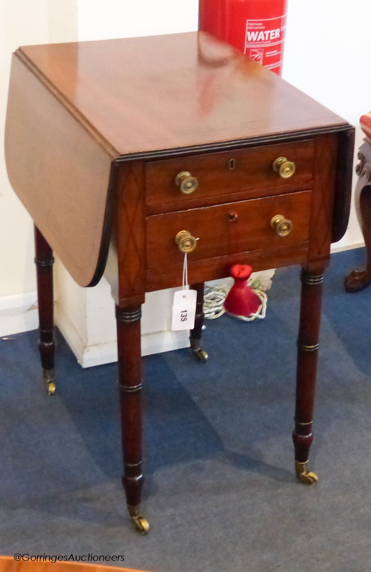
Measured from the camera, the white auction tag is 1.9 m away.
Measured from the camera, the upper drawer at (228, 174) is 1.8 m away.
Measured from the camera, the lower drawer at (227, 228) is 1.9 m away.
